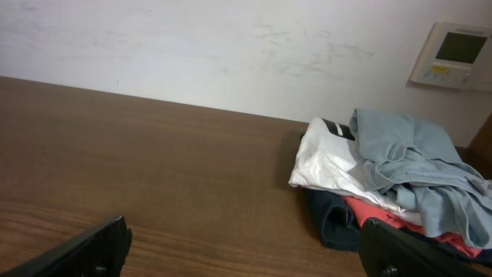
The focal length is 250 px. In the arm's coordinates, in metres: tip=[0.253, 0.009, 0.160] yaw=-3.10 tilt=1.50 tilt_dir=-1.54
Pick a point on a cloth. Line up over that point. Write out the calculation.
Cloth: at (334, 220)
Where the gripper would land: below the image
Error right in the image ≈ 0.130 m
Error up in the image ≈ 0.155 m
Image right, in the arm's axes = (cos(yaw), sin(yaw)) = (cos(-3.10), sin(-3.10)) = (-0.999, -0.042)
Image up, in the arm's axes = (-sin(yaw), cos(yaw)) = (0.042, -0.999)
Move = error right × image right + error up × image up = 0.130 × (-0.999, -0.042) + 0.155 × (0.042, -0.999) = (-0.123, -0.160) m
New position = tip + move = (0.253, 0.009) + (-0.123, -0.160) = (0.130, -0.151) m
Distance to move = √((-0.123)² + (-0.160)²) = 0.202 m
Lined up already (within 0.02 m)? 0.202 ≥ 0.02, so no
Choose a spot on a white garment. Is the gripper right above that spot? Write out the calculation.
White garment: at (327, 170)
Where the gripper would land: below the image
Error right in the image ≈ 0.125 m
Error up in the image ≈ 0.206 m
Image right, in the arm's axes = (cos(yaw), sin(yaw)) = (cos(-3.10), sin(-3.10)) = (-0.999, -0.042)
Image up, in the arm's axes = (-sin(yaw), cos(yaw)) = (0.042, -0.999)
Move = error right × image right + error up × image up = 0.125 × (-0.999, -0.042) + 0.206 × (0.042, -0.999) = (-0.116, -0.211) m
New position = tip + move = (0.253, 0.009) + (-0.116, -0.211) = (0.137, -0.202) m
Distance to move = √((-0.116)² + (-0.211)²) = 0.241 m
Lined up (within 0.02 m)? 0.241 ≥ 0.02, so no
